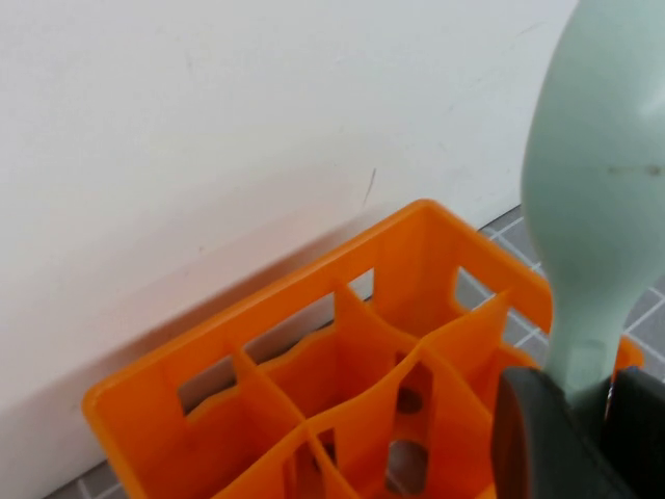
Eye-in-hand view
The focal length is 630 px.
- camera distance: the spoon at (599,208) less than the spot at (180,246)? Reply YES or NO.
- YES
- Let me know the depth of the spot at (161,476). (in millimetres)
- 321 millimetres
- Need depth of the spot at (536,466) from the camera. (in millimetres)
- 77 millimetres
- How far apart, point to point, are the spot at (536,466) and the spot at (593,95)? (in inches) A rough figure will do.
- 2 inches
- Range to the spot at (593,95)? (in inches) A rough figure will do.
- 4 inches
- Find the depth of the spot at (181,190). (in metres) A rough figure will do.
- 0.32 metres
